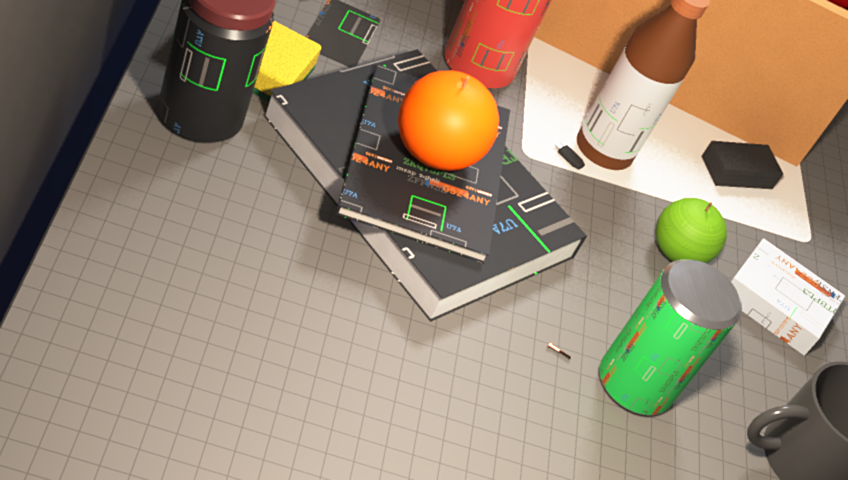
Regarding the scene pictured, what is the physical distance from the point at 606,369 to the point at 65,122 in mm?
481

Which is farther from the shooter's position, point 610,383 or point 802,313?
point 802,313

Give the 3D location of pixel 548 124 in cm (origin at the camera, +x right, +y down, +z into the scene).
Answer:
(11.8, -10.9, 123.6)

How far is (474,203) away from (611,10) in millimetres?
313

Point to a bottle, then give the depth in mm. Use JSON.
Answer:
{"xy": [641, 85], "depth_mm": 1148}

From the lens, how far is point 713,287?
38.29 inches

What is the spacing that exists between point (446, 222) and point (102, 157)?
278 mm

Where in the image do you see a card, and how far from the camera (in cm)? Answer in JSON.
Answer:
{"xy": [343, 32], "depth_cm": 123.0}

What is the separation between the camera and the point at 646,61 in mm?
1132

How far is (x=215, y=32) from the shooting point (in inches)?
38.97

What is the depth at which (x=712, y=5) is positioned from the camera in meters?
1.234

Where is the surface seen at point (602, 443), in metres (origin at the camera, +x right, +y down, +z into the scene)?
(0.137, 0.156, 1.001)

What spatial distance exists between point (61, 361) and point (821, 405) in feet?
1.979

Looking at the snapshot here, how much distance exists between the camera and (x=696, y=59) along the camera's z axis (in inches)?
50.23

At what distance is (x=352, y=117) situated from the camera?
1.111 m

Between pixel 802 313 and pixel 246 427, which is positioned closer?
pixel 246 427

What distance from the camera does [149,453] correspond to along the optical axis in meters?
0.874

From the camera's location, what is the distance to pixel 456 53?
4.019 ft

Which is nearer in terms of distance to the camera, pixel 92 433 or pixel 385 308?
pixel 92 433
